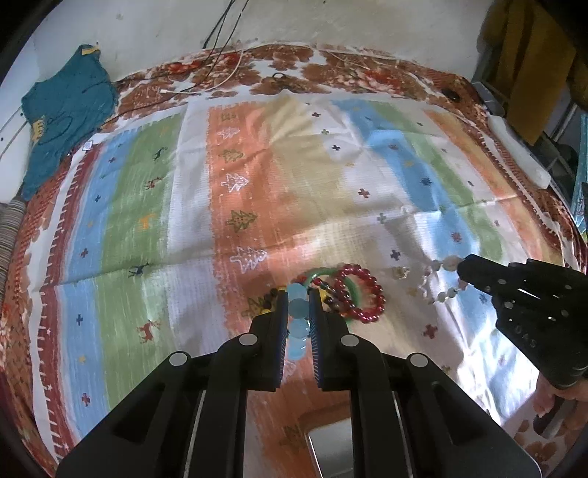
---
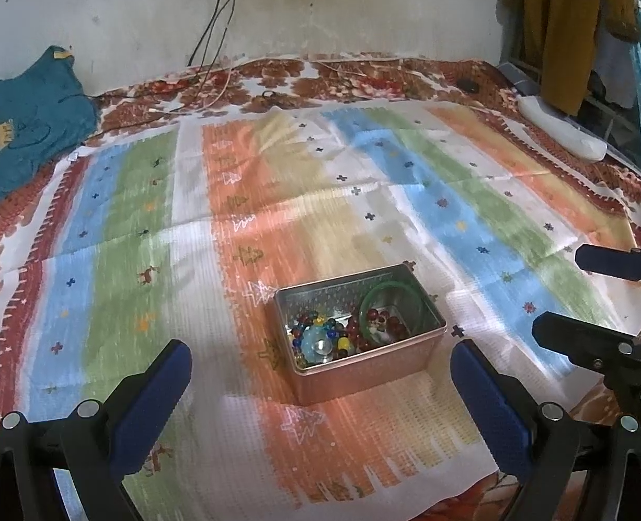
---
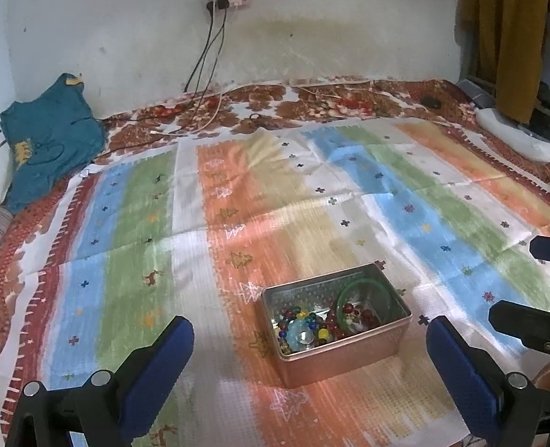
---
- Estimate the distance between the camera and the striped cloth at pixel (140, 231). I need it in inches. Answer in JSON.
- {"estimate_in": 19.7}
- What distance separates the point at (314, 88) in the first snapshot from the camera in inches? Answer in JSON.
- {"estimate_in": 21.4}
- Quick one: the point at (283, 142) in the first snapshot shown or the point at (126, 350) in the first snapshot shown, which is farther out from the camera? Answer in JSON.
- {"estimate": "point at (283, 142) in the first snapshot shown"}
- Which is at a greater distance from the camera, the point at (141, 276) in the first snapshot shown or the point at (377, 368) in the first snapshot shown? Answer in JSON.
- {"estimate": "point at (141, 276) in the first snapshot shown"}
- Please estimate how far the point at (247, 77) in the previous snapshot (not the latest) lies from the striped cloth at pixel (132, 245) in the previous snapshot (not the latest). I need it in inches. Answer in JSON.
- {"estimate_in": 30.4}
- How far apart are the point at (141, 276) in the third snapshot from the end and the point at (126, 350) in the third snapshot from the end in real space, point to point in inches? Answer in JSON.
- {"estimate_in": 3.8}
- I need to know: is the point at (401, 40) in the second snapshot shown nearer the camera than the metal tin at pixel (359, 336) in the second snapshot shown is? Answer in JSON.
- {"estimate": false}
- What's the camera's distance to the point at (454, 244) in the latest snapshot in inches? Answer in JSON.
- {"estimate_in": 17.2}
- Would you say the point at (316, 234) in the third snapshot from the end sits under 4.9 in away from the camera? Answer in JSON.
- {"estimate": false}
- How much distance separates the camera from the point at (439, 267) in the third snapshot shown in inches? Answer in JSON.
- {"estimate_in": 15.5}
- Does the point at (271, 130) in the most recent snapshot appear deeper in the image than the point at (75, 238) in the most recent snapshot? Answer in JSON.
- {"estimate": true}
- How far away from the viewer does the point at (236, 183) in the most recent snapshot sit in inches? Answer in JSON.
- {"estimate_in": 24.3}
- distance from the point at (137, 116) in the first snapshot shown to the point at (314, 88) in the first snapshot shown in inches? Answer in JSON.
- {"estimate_in": 20.1}
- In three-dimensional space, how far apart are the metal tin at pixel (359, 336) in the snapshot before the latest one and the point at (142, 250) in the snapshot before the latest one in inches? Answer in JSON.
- {"estimate_in": 12.4}
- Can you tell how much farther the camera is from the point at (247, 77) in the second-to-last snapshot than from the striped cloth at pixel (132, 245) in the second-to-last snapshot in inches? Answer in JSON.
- {"estimate_in": 20.0}
